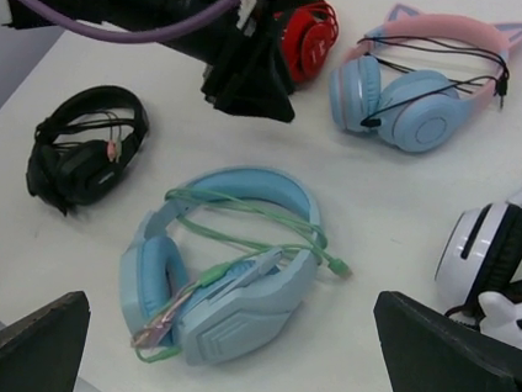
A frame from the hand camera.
<question>Which side of centre would the padded ear cup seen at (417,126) appear on in a copy of this photo wrongly mirrored left-to-right once, left or right?</question>
<answer>left</answer>
<question>If you flipped this picture across its horizontal axis, on which side of the light-blue headphones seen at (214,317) would the padded ear cup be: left or right?</question>
<answer>right</answer>
<question>Photographed from the same distance, which would take up more pixels in the image, the light-blue headphones or the padded ear cup?</question>
<answer>the light-blue headphones</answer>
<question>When packing a bag, which of the padded ear cup or the light-blue headphones is the less bulky item to fit in?</question>
<answer>the padded ear cup</answer>
<question>Rotate this image 180 degrees: would the light-blue headphones then appear higher than the padded ear cup?</question>
<answer>yes</answer>
